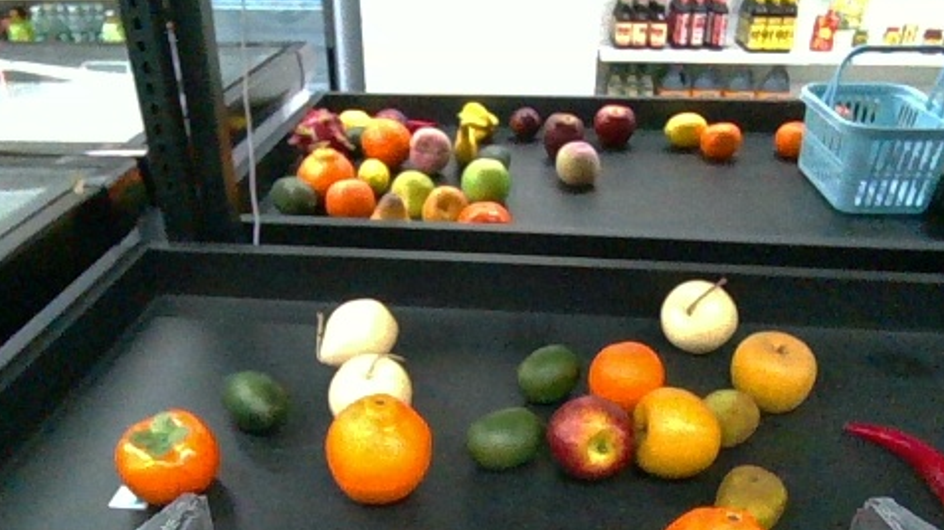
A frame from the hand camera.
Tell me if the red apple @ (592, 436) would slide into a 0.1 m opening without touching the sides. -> Yes
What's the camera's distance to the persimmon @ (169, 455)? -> 0.705 m
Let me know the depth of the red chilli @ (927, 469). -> 0.750 m
